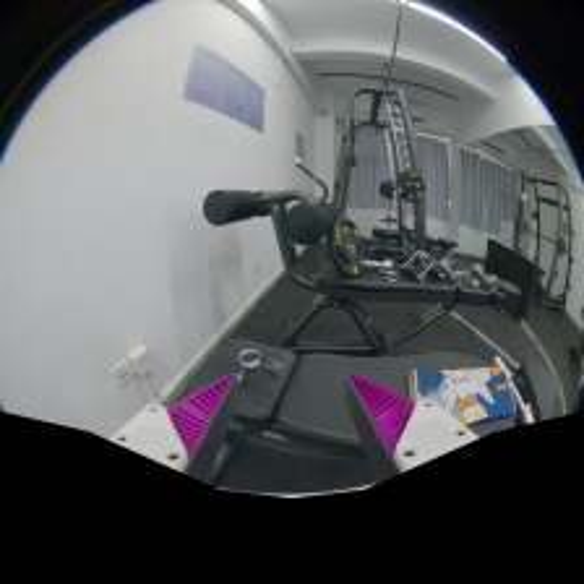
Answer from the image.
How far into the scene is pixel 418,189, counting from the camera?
178 centimeters
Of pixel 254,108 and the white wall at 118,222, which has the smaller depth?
the white wall at 118,222
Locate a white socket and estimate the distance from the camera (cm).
126,374, 68 centimeters
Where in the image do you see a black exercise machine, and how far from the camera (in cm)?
308,262, 303 centimeters
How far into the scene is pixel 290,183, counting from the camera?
247 centimeters
